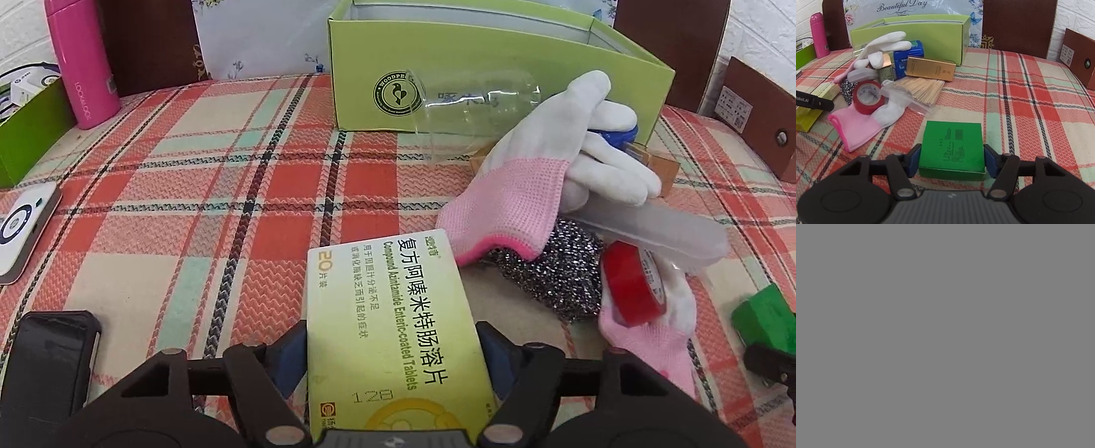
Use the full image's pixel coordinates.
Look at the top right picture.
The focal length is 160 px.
the flat green box at pixel (952, 145) grasp width:
5.2 cm
depth of the flat green box at pixel (952, 145):
13.2 cm
